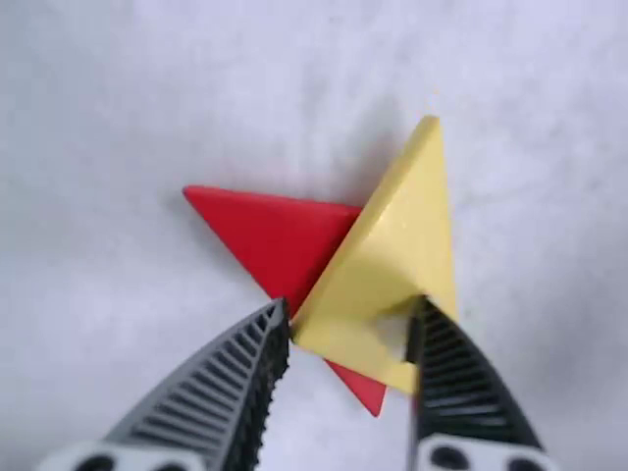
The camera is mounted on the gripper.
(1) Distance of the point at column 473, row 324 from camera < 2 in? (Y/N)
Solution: N.
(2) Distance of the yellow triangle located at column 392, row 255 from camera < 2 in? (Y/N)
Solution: N.
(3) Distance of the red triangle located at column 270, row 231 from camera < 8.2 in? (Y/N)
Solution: Y.
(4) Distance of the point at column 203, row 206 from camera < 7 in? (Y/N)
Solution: Y.
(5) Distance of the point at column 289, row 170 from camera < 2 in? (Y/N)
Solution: N.
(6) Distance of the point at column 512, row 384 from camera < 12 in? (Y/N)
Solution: Y.
